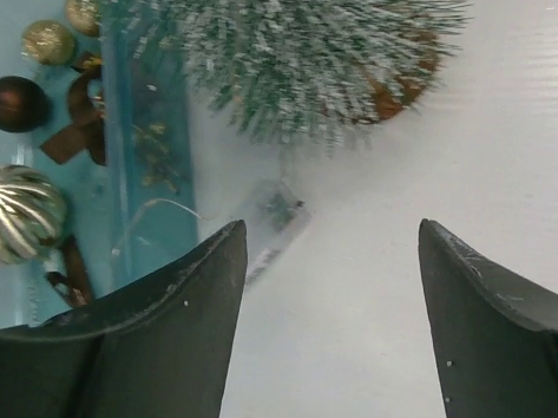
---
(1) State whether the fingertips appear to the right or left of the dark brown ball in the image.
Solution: Right
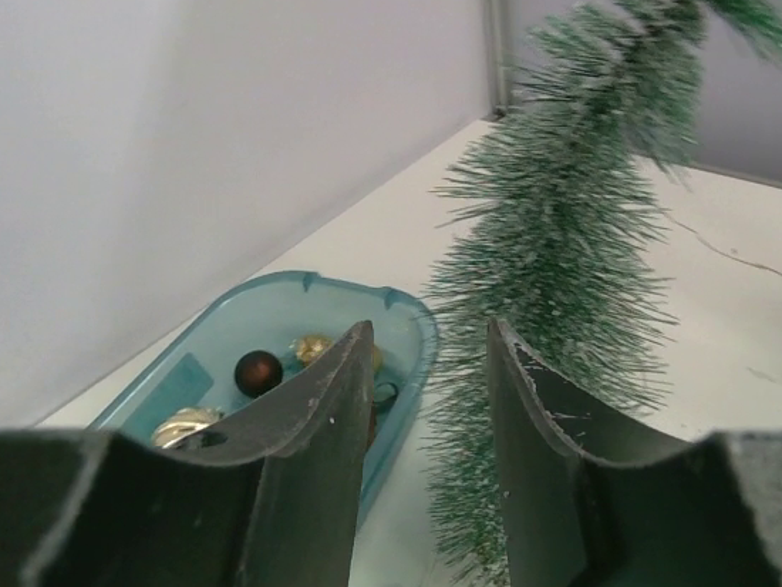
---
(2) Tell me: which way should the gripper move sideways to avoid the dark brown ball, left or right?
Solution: Right
